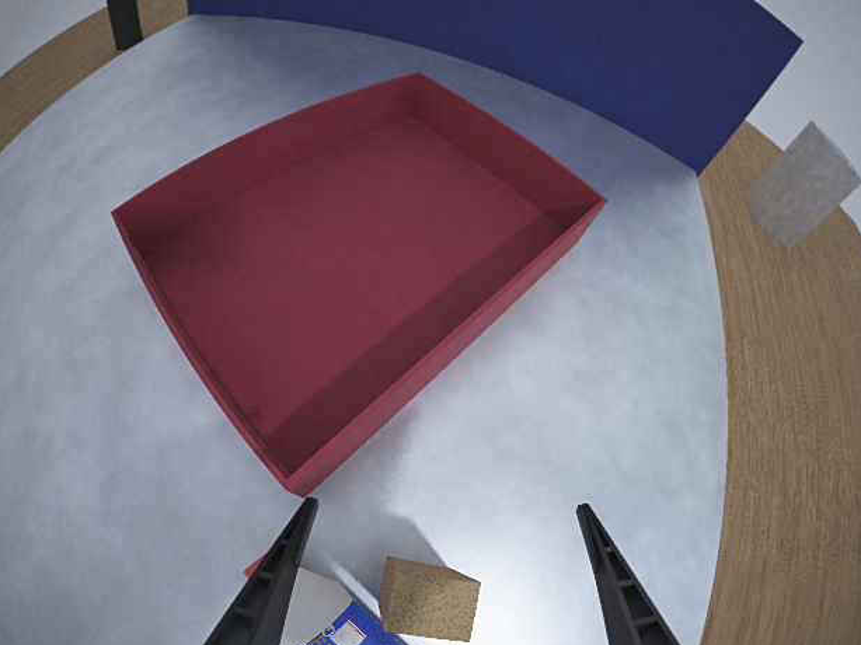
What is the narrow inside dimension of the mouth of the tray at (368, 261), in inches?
About 10.0 inches.
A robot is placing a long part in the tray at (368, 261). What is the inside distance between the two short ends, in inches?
About 13.6 inches.
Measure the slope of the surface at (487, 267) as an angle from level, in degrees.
About 0 deg.
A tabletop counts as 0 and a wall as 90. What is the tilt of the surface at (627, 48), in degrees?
About 90 deg.
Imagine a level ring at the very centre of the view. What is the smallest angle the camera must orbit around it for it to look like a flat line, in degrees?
About 60 deg.
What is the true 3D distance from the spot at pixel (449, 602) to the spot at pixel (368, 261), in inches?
About 10.3 inches.
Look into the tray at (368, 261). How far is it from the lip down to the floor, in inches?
About 2.5 inches.
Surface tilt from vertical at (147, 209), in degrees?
About 0 deg.
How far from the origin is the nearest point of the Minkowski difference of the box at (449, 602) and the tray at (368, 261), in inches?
About 2.6 inches.
